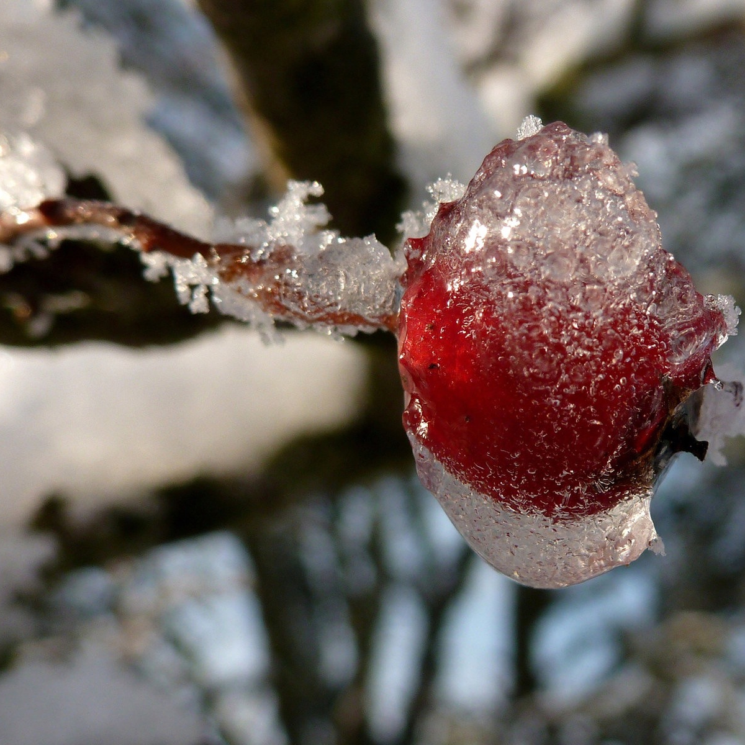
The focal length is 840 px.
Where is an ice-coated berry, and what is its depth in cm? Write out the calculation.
Pixel: (549, 357)
Edges: (545, 583), (557, 122)
Size in the image = sqrt((557 - 545)^2 + (583 - 122)^2) = 461 px
Actual size ≈ 1.4 cm
Depth = focal length * actual size / size in the image = 840 * 1.4 / 461 = 2.6 cm
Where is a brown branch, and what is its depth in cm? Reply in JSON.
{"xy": [161, 238], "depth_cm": 2.8}
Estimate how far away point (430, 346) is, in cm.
2.5
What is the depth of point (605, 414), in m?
0.025
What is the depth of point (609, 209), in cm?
2.4
